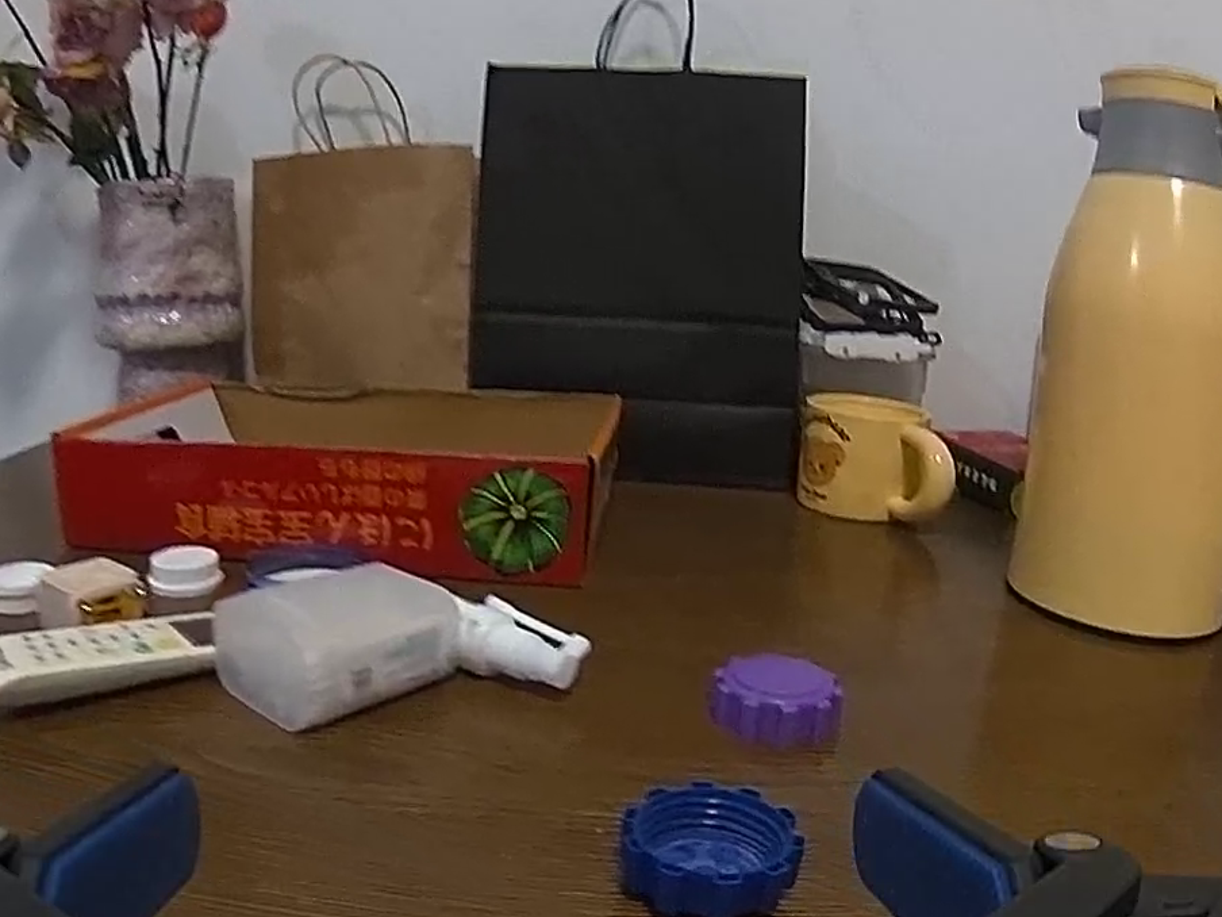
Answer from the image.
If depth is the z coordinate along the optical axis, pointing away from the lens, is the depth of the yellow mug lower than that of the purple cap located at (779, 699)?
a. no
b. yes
a.

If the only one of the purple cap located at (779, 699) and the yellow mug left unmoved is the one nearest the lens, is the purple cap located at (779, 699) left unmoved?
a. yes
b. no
a.

